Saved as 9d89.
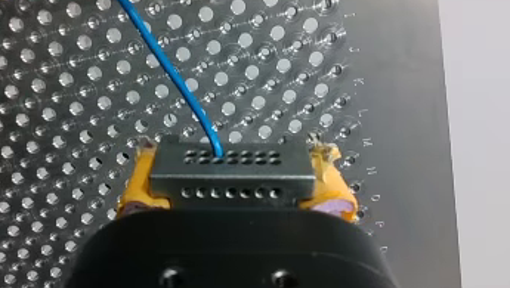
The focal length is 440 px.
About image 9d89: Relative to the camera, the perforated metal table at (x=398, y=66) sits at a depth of 30.1 cm.
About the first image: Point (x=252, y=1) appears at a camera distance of 29.3 cm.
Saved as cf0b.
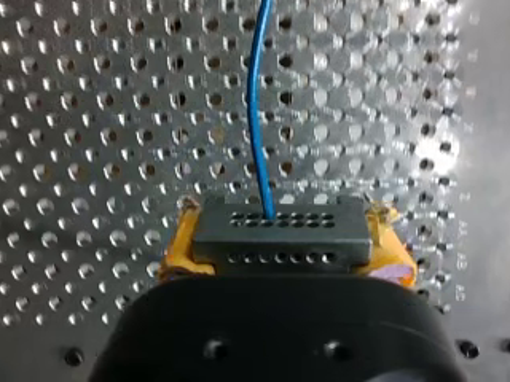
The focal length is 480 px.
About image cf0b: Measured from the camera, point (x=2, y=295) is 30.9 cm away.
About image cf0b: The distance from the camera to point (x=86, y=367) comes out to 31.7 cm.
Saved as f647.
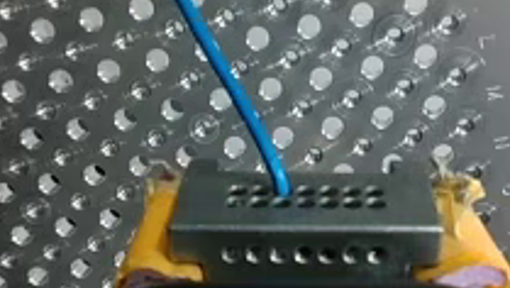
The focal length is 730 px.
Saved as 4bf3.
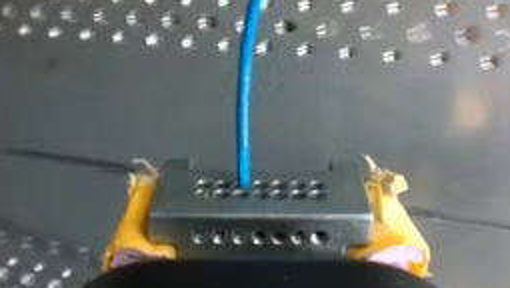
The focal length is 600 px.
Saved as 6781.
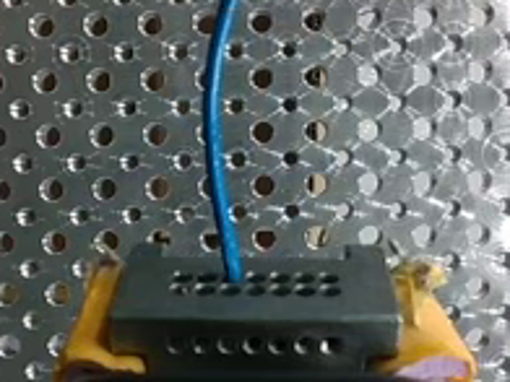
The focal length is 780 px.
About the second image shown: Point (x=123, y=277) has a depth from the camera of 30.8 cm.
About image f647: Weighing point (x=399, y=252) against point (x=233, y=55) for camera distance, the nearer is point (x=399, y=252).
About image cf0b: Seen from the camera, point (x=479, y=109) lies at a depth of 27.7 cm.
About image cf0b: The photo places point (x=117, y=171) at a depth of 29.7 cm.
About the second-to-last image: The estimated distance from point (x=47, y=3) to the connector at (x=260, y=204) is 28.3 cm.
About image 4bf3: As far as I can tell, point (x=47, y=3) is 35.3 cm from the camera.
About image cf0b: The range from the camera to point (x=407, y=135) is 28.1 cm.
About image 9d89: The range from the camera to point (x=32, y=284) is 34.7 cm.
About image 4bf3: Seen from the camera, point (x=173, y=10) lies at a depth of 32.5 cm.
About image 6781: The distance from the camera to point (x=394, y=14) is 30.3 cm.
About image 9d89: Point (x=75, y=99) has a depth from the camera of 29.7 cm.
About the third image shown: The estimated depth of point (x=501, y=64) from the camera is 29.6 cm.
